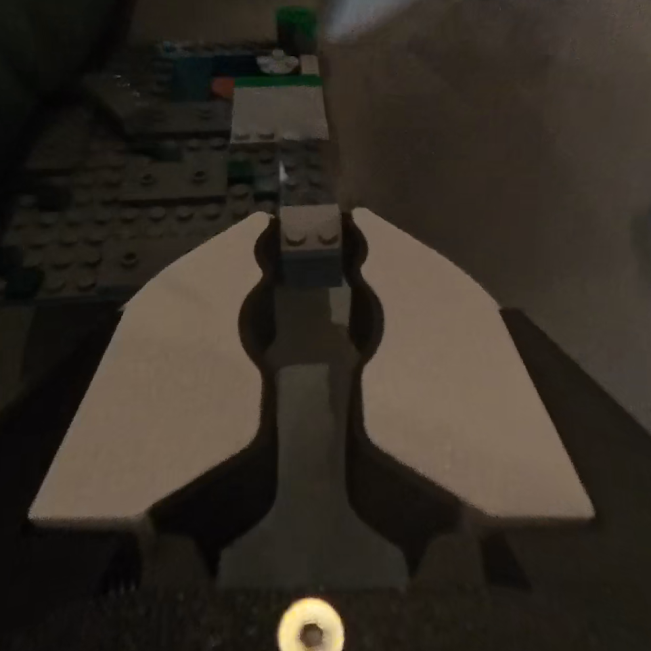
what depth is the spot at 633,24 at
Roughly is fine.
22 centimeters

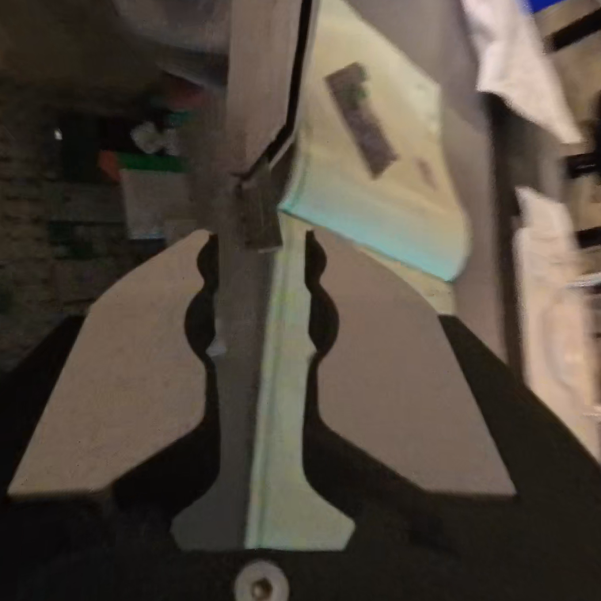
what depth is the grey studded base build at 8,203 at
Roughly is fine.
17 centimeters

